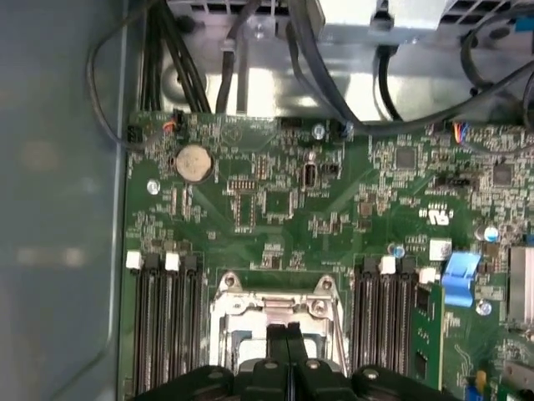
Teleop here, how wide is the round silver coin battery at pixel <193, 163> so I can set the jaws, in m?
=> I'd put it at 0.021m.
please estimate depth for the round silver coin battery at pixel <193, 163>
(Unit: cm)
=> It's about 18.6cm away.
